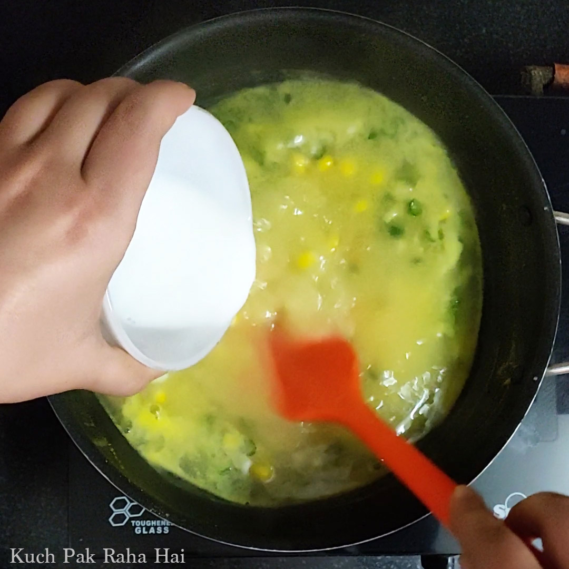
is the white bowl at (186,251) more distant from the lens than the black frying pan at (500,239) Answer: no
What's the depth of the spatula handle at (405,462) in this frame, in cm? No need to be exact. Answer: 44 cm
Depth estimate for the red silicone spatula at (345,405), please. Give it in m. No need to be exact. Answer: 0.48 m
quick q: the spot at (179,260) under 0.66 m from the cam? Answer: yes
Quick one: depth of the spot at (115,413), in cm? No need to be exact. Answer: 48 cm
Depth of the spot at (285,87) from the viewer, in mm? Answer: 510 mm
